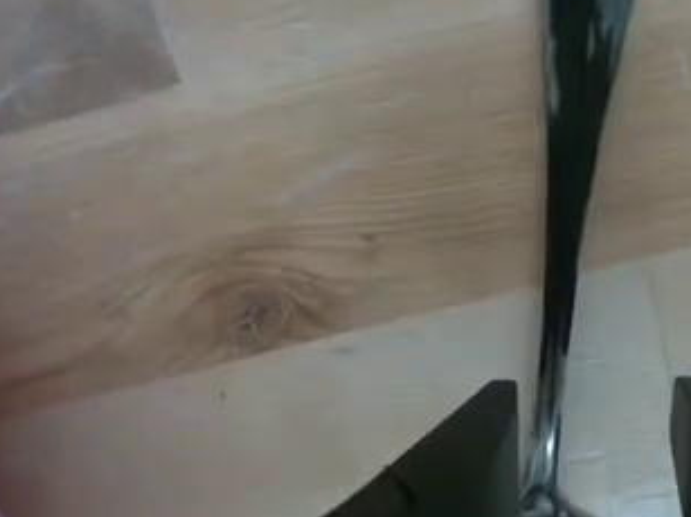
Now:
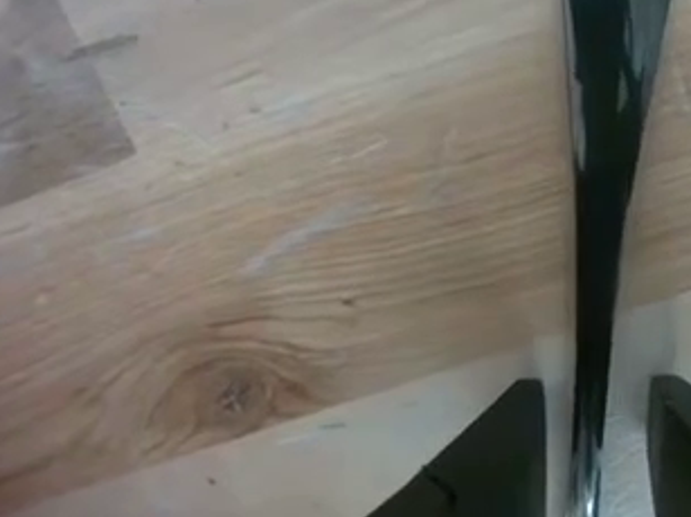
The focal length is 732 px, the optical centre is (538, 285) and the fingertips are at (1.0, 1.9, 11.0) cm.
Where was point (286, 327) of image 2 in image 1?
[307, 256]
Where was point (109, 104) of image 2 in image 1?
[159, 34]
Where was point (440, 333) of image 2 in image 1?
[446, 273]
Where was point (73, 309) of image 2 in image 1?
[105, 225]
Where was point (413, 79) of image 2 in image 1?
[448, 37]
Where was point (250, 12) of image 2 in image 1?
out of view
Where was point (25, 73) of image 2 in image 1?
out of view
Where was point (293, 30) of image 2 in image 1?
out of view
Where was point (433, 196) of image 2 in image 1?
[455, 146]
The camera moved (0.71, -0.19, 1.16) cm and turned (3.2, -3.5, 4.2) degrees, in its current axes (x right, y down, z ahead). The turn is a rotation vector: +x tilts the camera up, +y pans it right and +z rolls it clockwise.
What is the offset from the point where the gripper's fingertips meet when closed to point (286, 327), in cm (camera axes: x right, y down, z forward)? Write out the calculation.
Same point in image 1: (307, 256)
Lens distortion: small
Without the rotation = (307, 256) rotated by (-3.2, 3.5, -4.2) degrees = (355, 312)
Parallax in x = 355 - 286 = 69 px
Pixels from centre = 355 - 538 = -183 px
Depth = (focal length * move right - pixels from centre * move ahead) / parallax = (732 * 0.71 - (-183) * 1.16) / 69 = (519.72 - (-212.28)) / 69 = 732 / 69 = 10.6 cm
Right of the camera = (x - centre x) * depth / focal length = (286 - 538) * 10.6 / 732 = -3.6 cm
Down from the camera = (y - centre y) * depth / focal length = (327 - 285) * 10.6 / 732 = 0.6 cm
From the fingertips = (right, down, depth) - fingertips = (-3.6, 0.6, 10.6) - (1.0, 1.9, 11.0) = (-4.6, -1.3, -0.4) cm
Between the fingers? maybe
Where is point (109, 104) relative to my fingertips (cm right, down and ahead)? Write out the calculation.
Same point in image 1: (159, 34)
Lens distortion: small
Without the rotation = (159, 34) rotated by (-3.2, 3.5, -4.2) degrees = (205, 111)
Parallax in x = 205 - 109 = 96 px
Pixels from centre = 205 - 538 = -333 px
Depth = (focal length * move right - pixels from centre * move ahead) / parallax = (732 * 0.71 - (-333) * 1.16) / 96 = (519.72 - (-386.28)) / 96 = 906 / 96 = 9.4 cm
Right of the camera = (x - centre x) * depth / focal length = (109 - 538) * 9.4 / 732 = -5.5 cm
Down from the camera = (y - centre y) * depth / focal length = (104 - 285) * 9.4 / 732 = -2.3 cm
From the fingertips = (right, down, depth) - fingertips = (-5.5, -2.3, 9.4) - (1.0, 1.9, 11.0) = (-6.5, -4.2, -1.6) cm
Between the fingers? no
